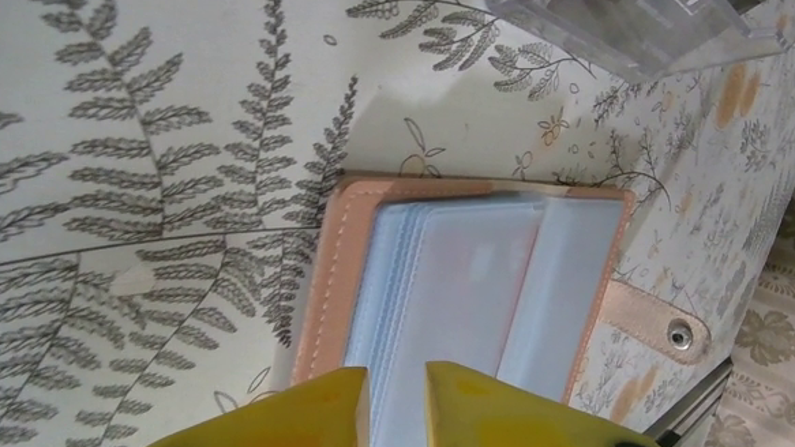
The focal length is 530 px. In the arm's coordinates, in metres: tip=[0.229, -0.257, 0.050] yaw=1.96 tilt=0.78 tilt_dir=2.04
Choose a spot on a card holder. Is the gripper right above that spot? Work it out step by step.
Card holder: at (479, 277)
Spot straight below the gripper: (296, 318)
Gap right in the picture ≈ 0.055 m
Gap up in the picture ≈ -0.011 m, after correcting for the viewing angle (in raw pixels, the point is above the landing spot)
Picture right, in the arm's axes = (cos(yaw), sin(yaw)) = (cos(1.96), sin(1.96)) = (-0.379, 0.925)
Picture up, in the arm's axes = (-sin(yaw), cos(yaw)) = (-0.925, -0.379)
Move = gap right · picture right + gap up · picture up = 0.055 · (-0.379, 0.925) + (-0.011) · (-0.925, -0.379) = (-0.011, 0.055) m
Target = tip + move = (0.229, -0.257) + (-0.011, 0.055) = (0.218, -0.202) m
Length of the move = √((-0.011)² + 0.055²) = 0.056 m
Lined up (within 0.02 m)? 0.056 ≥ 0.02, so no
